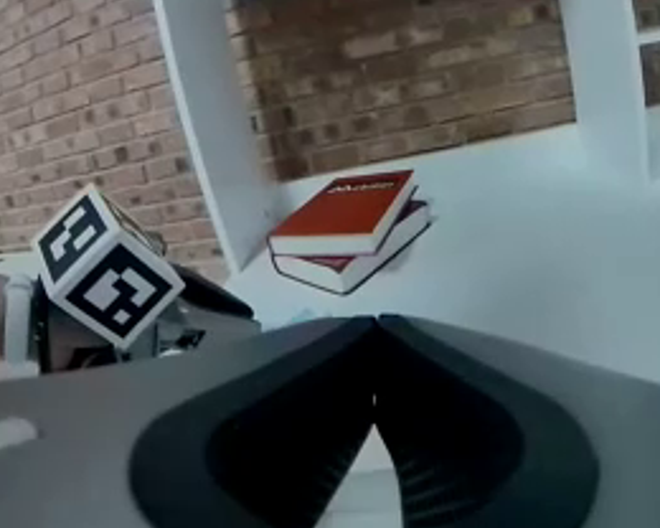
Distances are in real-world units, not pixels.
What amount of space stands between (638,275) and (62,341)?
54.4cm

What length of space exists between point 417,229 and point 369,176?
0.149 m

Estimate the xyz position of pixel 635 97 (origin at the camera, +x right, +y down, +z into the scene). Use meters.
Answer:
(0.464, -0.219, 0.435)

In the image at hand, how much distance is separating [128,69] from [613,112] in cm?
107.1

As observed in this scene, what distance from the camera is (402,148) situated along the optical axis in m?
0.820

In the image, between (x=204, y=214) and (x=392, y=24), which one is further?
(x=204, y=214)

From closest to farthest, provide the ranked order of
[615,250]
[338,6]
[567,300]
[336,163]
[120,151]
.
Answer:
[567,300] → [615,250] → [338,6] → [336,163] → [120,151]

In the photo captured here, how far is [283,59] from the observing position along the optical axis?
0.758 m

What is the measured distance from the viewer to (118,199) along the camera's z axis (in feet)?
3.308

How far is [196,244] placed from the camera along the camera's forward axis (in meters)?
1.032

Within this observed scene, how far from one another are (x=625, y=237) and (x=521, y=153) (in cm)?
33.6

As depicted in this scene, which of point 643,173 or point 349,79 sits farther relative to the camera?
point 349,79

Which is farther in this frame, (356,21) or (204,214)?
(204,214)

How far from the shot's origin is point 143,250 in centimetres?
24.4

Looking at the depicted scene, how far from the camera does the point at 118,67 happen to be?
826 millimetres

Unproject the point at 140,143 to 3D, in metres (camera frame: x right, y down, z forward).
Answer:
(-0.491, -0.279, 0.916)

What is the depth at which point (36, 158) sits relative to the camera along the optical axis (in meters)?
1.000

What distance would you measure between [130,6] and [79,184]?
1.699 ft

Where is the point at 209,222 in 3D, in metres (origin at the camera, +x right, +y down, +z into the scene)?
(-0.310, -0.097, 0.992)

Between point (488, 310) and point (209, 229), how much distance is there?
768mm

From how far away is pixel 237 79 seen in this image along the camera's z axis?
0.718 m

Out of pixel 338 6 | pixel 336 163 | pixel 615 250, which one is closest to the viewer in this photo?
pixel 615 250

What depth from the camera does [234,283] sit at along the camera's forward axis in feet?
2.134
